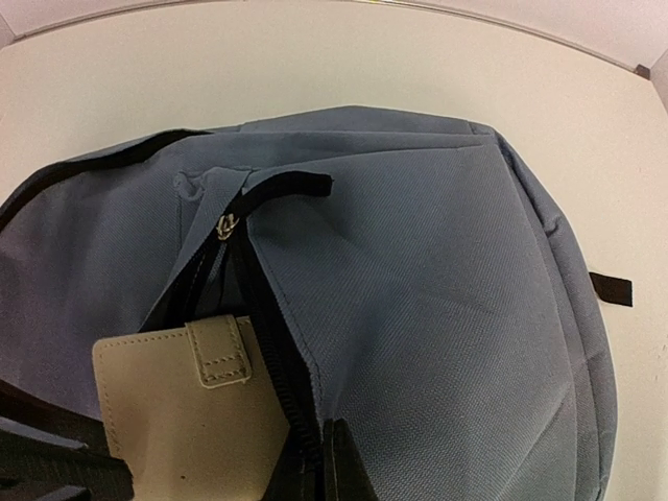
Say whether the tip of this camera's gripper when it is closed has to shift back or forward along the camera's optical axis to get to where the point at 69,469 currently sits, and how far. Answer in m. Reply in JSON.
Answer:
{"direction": "back", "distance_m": 0.021}

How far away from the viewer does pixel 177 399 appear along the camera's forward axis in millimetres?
120

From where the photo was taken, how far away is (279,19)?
0.363m

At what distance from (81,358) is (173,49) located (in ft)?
1.144

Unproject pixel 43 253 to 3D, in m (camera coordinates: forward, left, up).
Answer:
(0.181, 0.181, -0.001)

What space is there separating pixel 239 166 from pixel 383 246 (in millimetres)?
92

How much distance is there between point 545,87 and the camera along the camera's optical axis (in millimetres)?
338

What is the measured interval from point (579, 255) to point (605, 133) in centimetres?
25.9

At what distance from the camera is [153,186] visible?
0.621 ft

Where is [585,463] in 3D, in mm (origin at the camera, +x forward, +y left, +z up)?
(136, -140, -115)

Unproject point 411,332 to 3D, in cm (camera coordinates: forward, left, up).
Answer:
(14.1, -3.5, -3.3)

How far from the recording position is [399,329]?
0.464 feet

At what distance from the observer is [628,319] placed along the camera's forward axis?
9.75 inches

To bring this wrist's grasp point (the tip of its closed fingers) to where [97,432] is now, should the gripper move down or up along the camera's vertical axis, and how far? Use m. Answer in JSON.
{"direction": "down", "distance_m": 0.019}

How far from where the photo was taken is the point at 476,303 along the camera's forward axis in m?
0.150

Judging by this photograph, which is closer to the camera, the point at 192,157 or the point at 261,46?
the point at 192,157

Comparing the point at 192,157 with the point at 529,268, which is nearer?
the point at 529,268

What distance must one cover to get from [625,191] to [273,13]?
455 millimetres

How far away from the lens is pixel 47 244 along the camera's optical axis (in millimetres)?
183

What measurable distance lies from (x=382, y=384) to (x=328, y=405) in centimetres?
2.2

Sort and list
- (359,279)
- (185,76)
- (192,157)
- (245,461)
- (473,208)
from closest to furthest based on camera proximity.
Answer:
1. (245,461)
2. (359,279)
3. (473,208)
4. (192,157)
5. (185,76)

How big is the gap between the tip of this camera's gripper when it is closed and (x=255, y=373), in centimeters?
4.9

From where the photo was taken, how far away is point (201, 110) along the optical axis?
311 mm

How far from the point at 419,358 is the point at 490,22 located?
47.0cm

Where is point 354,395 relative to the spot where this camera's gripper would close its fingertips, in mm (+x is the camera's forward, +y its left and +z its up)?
(35, -8, -3)

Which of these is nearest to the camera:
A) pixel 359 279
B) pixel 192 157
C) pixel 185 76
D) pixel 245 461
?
pixel 245 461

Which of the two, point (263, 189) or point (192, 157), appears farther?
point (192, 157)
